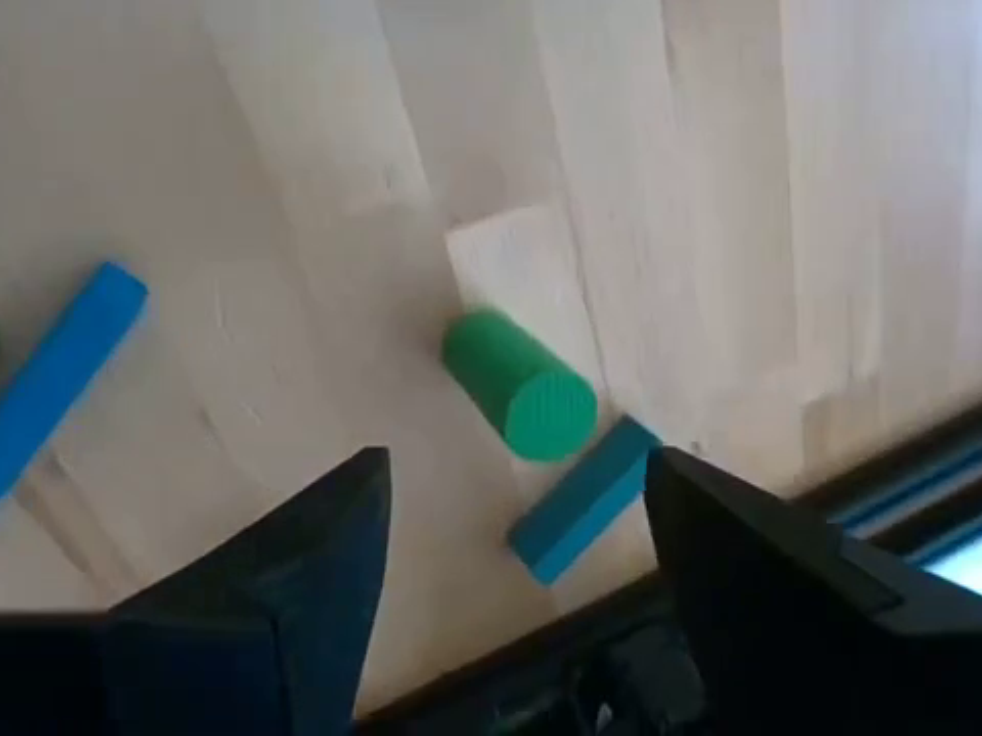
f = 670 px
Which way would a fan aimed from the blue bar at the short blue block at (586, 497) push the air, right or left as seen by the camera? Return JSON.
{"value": "right"}
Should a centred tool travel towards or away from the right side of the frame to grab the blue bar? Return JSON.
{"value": "away from"}
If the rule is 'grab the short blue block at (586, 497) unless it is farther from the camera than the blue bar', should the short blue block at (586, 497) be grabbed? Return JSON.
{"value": "no"}
